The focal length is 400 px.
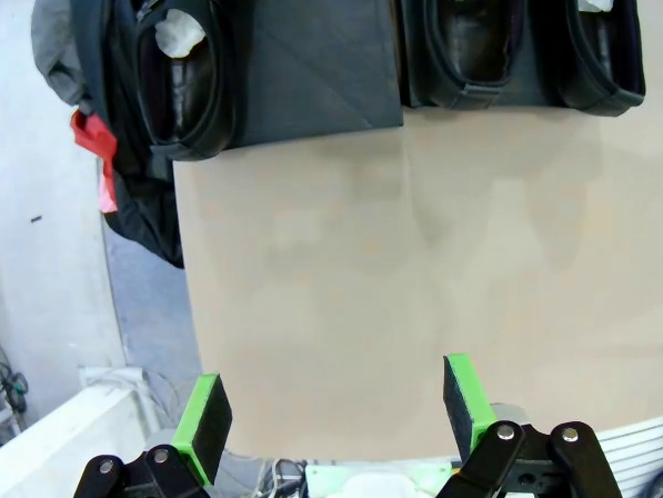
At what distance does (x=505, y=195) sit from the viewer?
0.386 meters

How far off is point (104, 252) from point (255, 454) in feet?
4.274

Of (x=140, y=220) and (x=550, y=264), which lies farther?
(x=140, y=220)

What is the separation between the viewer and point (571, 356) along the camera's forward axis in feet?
1.307

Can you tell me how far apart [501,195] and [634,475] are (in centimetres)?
67.1

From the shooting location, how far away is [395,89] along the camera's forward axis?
0.320 meters

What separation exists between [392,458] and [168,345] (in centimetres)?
124.2

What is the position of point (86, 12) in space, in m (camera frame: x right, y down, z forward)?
(-0.460, -0.448, 0.565)

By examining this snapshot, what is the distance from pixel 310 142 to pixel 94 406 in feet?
4.995

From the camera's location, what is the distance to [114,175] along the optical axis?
31.05 inches

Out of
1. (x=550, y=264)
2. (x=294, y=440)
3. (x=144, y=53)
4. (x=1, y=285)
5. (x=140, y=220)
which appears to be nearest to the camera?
(x=144, y=53)

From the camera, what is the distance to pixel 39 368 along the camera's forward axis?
5.353 ft

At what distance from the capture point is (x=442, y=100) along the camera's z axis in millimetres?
274

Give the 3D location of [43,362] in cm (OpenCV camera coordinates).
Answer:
(-145.5, 56.3, 161.6)

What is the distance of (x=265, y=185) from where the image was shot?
417 millimetres

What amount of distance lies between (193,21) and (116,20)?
0.502 metres

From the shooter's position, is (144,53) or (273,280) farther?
(273,280)

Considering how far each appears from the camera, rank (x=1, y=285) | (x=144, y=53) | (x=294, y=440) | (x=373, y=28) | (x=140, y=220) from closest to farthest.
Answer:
(x=144, y=53)
(x=373, y=28)
(x=294, y=440)
(x=140, y=220)
(x=1, y=285)

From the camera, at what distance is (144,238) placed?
33.25 inches

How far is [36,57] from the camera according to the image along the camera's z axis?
0.593m

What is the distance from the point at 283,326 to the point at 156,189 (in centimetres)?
56.0

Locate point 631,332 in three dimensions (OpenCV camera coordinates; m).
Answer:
(0.361, 0.098, 0.384)

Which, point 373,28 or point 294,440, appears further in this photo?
point 294,440
